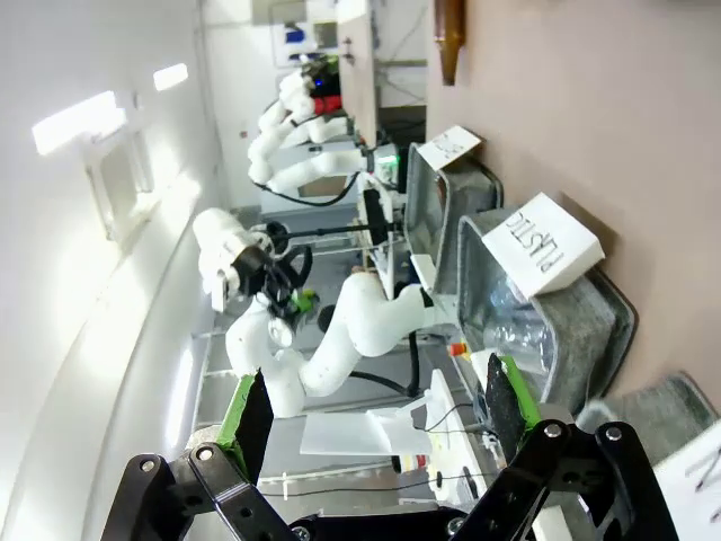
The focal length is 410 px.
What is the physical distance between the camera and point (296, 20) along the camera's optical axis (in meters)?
5.100

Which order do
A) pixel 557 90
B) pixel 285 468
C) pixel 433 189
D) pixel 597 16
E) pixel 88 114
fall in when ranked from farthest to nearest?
pixel 285 468 → pixel 88 114 → pixel 433 189 → pixel 557 90 → pixel 597 16

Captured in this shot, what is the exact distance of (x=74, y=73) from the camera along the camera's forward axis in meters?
2.012

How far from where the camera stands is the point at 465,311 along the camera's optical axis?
2.195ft

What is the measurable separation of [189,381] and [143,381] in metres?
0.749

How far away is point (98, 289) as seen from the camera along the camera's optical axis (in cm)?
225.0

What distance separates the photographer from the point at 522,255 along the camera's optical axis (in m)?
0.433

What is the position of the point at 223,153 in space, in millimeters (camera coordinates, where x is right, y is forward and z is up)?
(-2061, 5754, 1883)

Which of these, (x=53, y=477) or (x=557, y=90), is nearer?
(x=557, y=90)

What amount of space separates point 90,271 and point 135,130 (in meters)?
1.427

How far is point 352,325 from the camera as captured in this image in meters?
0.942

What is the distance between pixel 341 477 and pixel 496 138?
3071 mm

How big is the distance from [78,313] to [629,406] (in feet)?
8.301

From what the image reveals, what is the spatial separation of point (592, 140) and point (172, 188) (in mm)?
4054

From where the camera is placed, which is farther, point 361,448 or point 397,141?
point 397,141

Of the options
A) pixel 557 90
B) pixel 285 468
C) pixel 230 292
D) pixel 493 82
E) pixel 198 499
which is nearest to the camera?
pixel 198 499

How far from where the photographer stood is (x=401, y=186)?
1.997m

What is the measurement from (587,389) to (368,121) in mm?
1808

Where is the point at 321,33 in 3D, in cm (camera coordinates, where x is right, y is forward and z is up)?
(-57.2, 526.1, 360.1)

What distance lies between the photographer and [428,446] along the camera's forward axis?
3.583 ft

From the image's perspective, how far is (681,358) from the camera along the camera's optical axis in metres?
0.290

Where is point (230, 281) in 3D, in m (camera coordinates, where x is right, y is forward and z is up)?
(-0.250, 0.764, -0.004)

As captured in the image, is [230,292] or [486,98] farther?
[230,292]
